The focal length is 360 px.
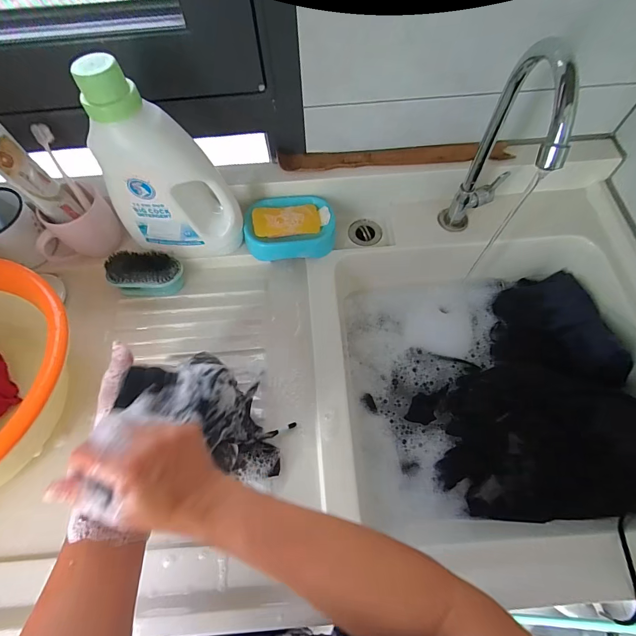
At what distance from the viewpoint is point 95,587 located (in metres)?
0.28

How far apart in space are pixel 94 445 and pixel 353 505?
295 mm

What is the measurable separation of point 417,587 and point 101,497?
250 millimetres

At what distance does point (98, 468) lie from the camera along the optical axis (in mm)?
278

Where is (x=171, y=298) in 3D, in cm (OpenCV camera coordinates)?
(-22.7, -3.1, 56.6)

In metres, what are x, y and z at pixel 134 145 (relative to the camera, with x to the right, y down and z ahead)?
(-0.210, -0.198, 0.418)

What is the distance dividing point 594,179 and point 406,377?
18.19 inches

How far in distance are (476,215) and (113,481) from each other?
0.61 meters

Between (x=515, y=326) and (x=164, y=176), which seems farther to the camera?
(x=515, y=326)

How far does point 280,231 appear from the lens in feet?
1.88

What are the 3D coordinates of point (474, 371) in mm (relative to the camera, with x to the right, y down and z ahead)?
(264, 91, 616)

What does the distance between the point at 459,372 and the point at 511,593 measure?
0.30 metres

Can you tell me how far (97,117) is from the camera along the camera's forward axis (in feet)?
1.30

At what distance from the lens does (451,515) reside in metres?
0.52

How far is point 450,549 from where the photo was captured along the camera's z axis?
505 millimetres

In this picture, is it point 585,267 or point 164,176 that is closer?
point 164,176

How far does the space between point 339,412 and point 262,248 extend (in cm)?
27.8

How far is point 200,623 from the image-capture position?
1.287ft

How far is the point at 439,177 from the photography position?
0.59 m

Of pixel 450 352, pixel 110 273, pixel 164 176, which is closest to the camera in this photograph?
pixel 164 176

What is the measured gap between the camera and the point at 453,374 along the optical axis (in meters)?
0.61

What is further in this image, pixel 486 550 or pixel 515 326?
pixel 515 326

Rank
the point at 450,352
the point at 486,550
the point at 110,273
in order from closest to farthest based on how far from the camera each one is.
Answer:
the point at 486,550 < the point at 110,273 < the point at 450,352
